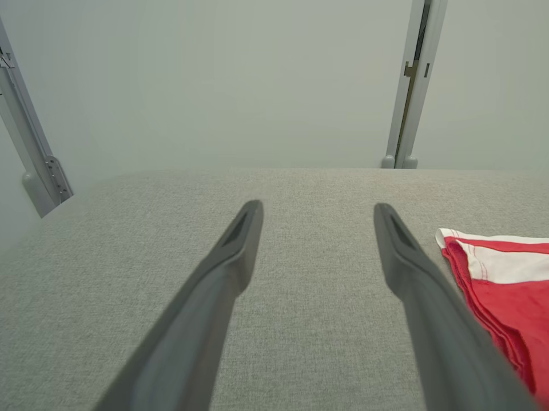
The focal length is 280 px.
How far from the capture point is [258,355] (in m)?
0.197

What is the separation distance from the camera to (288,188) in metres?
0.384

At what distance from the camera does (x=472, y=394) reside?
0.153 ft

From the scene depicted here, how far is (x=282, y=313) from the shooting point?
0.221 meters

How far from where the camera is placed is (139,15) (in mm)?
646

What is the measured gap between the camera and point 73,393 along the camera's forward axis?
7.40 inches

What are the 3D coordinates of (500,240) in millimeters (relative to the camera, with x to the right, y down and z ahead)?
(235, 37, 262)

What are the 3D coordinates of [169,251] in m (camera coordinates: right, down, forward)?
(-0.102, 0.045, 0.288)

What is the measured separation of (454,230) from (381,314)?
0.144 metres

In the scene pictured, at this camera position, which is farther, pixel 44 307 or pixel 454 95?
pixel 454 95

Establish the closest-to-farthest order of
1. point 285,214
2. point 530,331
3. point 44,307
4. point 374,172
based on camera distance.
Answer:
point 530,331, point 44,307, point 285,214, point 374,172

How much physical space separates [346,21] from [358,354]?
70.7cm

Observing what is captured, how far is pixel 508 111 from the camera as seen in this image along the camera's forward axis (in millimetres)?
695

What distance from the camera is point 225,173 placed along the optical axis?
43.7 centimetres

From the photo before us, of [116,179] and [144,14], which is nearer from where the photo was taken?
[116,179]

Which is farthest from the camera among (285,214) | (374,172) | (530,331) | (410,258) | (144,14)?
(144,14)

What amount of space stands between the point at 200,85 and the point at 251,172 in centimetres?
41.3

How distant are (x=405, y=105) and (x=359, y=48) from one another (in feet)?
0.682

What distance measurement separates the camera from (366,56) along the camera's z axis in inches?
26.20

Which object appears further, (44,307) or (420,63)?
(420,63)

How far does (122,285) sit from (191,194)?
0.501 ft

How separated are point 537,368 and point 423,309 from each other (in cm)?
16.4

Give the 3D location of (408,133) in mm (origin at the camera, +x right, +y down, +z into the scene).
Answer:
(386, -210, 760)
